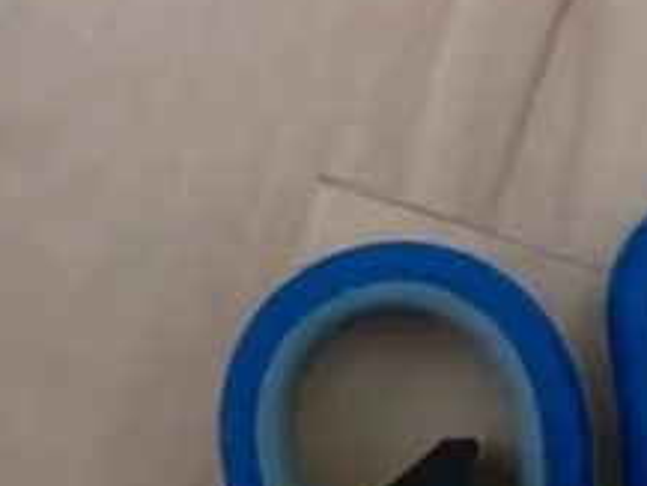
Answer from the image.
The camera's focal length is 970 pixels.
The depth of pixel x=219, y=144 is 11.7 centimetres.
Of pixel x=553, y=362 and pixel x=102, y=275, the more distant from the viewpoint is pixel x=102, y=275.
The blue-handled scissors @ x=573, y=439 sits 9.2 centimetres from the camera.
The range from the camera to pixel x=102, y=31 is 12.1 centimetres.
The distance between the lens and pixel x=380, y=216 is 11.2 centimetres.
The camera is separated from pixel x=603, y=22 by 11.0 centimetres.
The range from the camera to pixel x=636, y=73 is 10.9 centimetres.
